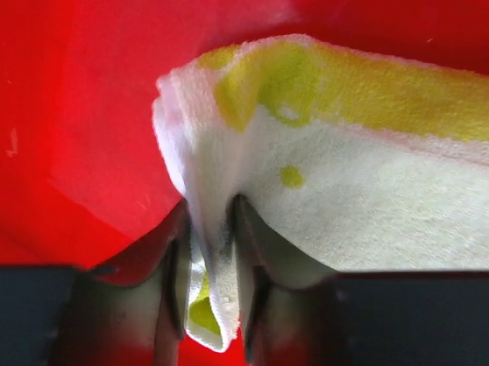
distance, fingertips to the towel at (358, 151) - 6.4cm.
